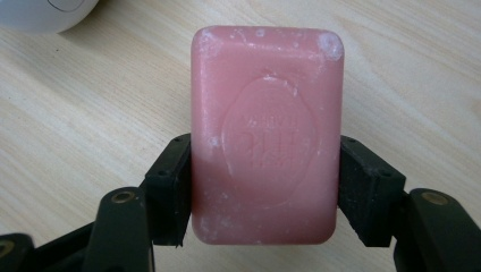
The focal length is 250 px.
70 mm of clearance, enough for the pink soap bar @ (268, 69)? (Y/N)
Y.
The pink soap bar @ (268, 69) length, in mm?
71
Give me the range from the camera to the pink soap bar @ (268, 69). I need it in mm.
77
